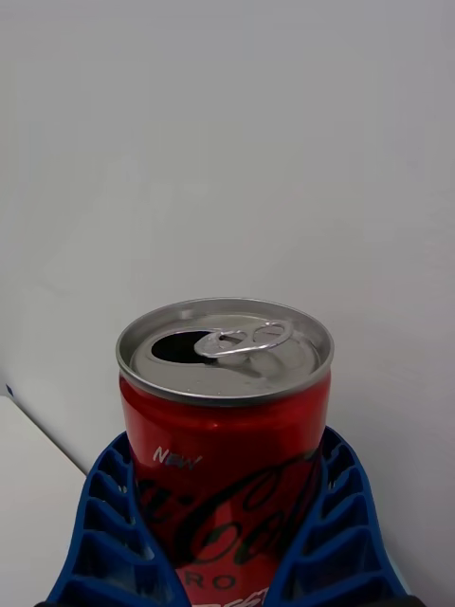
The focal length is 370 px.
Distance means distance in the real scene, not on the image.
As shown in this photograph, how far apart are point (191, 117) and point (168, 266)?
0.096 m

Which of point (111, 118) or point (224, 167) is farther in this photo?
point (111, 118)

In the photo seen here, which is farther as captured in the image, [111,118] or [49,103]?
[49,103]

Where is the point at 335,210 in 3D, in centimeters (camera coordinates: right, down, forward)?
(5.1, -4.4, 17.1)

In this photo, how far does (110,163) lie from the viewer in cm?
26.9

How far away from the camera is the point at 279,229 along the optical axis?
193 millimetres

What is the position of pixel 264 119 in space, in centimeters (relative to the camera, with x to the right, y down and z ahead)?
(2.0, -9.1, 18.0)

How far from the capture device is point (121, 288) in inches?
12.19

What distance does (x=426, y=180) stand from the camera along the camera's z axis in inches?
5.68

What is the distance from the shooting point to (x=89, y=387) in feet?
1.379

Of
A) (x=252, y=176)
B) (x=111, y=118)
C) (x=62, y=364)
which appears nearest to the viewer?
(x=252, y=176)

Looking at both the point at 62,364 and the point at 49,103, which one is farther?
the point at 62,364

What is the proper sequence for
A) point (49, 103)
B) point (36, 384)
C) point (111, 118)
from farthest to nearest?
point (36, 384)
point (49, 103)
point (111, 118)

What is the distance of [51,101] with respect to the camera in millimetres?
295

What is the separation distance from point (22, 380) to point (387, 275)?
0.592m

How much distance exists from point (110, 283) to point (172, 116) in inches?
5.99

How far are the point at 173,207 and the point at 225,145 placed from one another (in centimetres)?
5.6

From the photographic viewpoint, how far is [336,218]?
0.562 feet

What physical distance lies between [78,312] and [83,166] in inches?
5.91

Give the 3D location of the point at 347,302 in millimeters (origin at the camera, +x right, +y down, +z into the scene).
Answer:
(60, -2, 181)

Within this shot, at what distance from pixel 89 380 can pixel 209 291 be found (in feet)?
0.788

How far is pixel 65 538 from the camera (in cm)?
42.6

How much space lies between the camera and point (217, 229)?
0.726 feet
